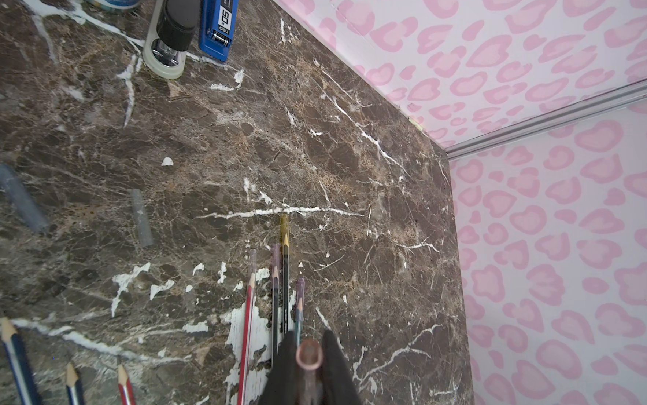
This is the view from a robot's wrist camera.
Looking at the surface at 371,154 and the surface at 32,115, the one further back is the surface at 371,154.
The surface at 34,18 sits 182 mm from the camera.
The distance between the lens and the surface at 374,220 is 457 mm.
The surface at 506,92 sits 609 mm from the camera.
